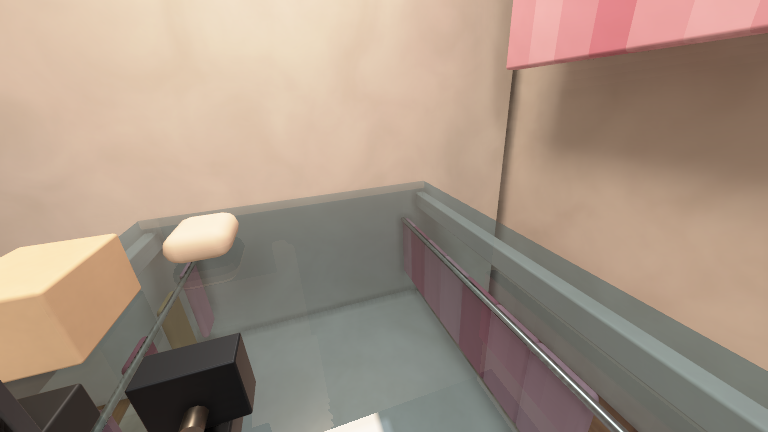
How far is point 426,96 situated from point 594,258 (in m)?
1.05

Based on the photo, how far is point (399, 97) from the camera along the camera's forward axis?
132.4 cm

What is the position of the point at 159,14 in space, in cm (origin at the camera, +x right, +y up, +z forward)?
(-77.3, 69.4, 97.4)

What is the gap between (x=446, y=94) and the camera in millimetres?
1389

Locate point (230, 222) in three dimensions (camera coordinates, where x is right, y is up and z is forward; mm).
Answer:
(-495, -21, 912)

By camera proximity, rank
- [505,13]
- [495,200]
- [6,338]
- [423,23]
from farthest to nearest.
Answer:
1. [495,200]
2. [505,13]
3. [423,23]
4. [6,338]

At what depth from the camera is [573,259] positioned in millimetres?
1333

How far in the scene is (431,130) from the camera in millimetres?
1430

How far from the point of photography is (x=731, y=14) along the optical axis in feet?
1.92

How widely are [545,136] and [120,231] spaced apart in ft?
6.33

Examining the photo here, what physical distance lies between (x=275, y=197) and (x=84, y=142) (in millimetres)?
677

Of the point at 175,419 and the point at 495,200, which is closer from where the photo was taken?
the point at 175,419

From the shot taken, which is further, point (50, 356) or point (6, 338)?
point (50, 356)

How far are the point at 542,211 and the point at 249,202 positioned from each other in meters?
1.44

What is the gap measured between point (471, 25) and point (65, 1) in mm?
1487

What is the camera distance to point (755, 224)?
775mm

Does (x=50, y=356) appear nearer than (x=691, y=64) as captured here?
Yes

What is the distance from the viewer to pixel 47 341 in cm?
47.7

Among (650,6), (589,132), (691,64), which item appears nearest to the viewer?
(650,6)

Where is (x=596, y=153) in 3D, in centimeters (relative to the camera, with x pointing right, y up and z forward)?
(86.5, 25.4, 115.2)

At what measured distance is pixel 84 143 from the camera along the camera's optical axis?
3.388ft

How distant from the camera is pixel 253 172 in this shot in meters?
1.24

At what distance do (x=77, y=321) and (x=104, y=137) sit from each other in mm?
862
